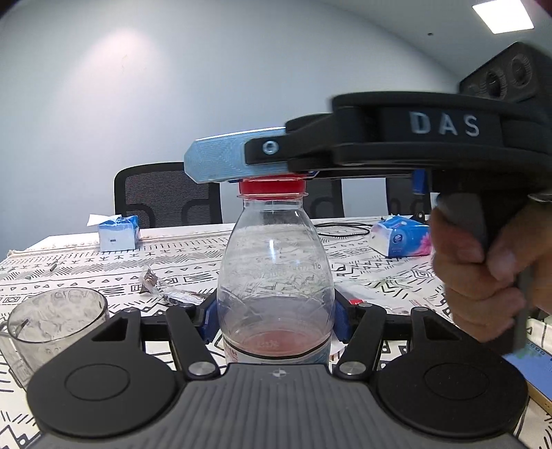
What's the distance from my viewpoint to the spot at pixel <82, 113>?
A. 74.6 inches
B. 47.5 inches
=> B.
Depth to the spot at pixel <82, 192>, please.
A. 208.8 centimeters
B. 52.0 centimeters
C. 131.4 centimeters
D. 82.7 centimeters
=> C.
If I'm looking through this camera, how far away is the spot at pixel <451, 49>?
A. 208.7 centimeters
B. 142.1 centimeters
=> A.
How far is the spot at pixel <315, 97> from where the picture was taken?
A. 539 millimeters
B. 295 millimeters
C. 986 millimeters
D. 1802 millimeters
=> D.
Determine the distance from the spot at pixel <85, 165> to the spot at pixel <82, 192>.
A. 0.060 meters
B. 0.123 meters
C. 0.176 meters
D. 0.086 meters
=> C.
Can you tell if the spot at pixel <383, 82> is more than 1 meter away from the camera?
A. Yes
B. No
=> A.
